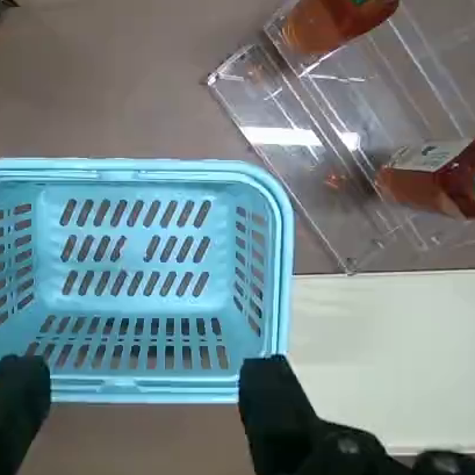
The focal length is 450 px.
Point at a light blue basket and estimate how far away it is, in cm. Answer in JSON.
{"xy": [141, 273], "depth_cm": 59.9}
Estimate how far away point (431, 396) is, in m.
0.623
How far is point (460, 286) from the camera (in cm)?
60.0
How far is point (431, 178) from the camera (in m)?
0.399
